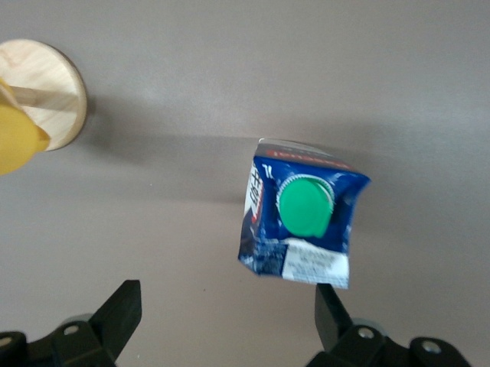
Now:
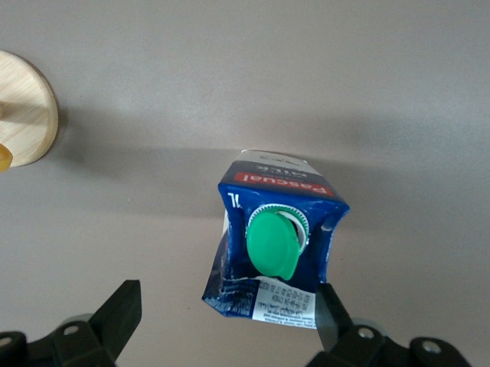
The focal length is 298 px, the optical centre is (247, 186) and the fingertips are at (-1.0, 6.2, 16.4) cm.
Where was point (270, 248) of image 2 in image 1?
[302, 211]
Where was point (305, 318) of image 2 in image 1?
[330, 278]
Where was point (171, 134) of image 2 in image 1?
[193, 123]
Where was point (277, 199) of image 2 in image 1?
[306, 171]
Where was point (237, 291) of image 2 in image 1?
[268, 253]
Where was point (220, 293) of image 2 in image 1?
[254, 251]
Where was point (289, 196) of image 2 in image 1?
[316, 168]
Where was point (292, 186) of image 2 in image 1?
[318, 162]
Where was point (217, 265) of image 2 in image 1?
[246, 235]
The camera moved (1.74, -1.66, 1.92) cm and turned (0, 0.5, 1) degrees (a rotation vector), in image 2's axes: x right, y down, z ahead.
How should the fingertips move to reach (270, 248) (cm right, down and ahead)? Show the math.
Match in image 1: (302, 211)
Lens distortion: small
Corrected for the turn = (302, 211) rotated by (0, -0.5, -1) degrees = (300, 210)
Shift in y = 210 - 248 = -38 px
Pixels from centre = 210 - 186 = 24 px
Depth = (focal length * move down - pixels from centre * move ahead) / shift = (298 * (-1.66) - 24 * 1.92) / (-38) = (-494.68 - 46.08) / (-38) = -540.76 / (-38) = 14.2 cm
Right of the camera = (x - centre x) * depth / focal length = (270 - 247) * 14.2 / 298 = 1.1 cm
Down from the camera = (y - centre y) * depth / focal length = (248 - 186) * 14.2 / 298 = 3.0 cm
From the fingertips = (right, down, depth) - fingertips = (1.1, 3.0, 14.2) - (-1.0, 6.2, 16.4) = (2.1, -3.2, -2.2) cm
Between the fingers? no
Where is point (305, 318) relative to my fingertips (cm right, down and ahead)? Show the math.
Match in image 1: (330, 278)
Lens distortion: small
Corrected for the turn = (330, 278) rotated by (0, -0.5, -1) degrees = (329, 276)
Shift in y = 276 - 318 = -42 px
Pixels from centre = 276 - 186 = 90 px
Depth = (focal length * move down - pixels from centre * move ahead) / shift = (298 * (-1.66) - 90 * 1.92) / (-42) = (-494.68 - 172.8) / (-42) = -667.48 / (-42) = 15.9 cm
Right of the camera = (x - centre x) * depth / focal length = (305 - 247) * 15.9 / 298 = 3.1 cm
Down from the camera = (y - centre y) * depth / focal length = (318 - 186) * 15.9 / 298 = 7.0 cm
From the fingertips = (right, down, depth) - fingertips = (3.1, 7.0, 15.9) - (-1.0, 6.2, 16.4) = (4.1, 0.8, -0.5) cm
Between the fingers? maybe
